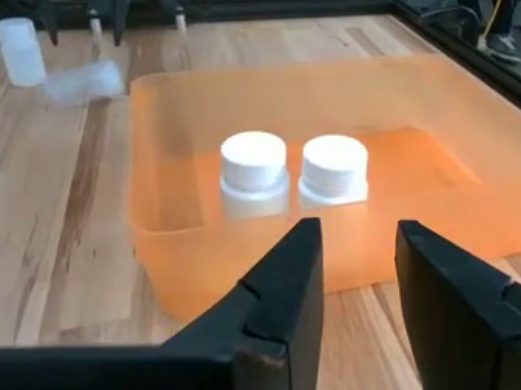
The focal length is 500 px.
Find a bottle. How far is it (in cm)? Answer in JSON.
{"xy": [332, 184], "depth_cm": 26.3}
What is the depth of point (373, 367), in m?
0.242
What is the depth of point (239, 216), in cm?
27.0
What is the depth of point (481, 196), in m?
0.264
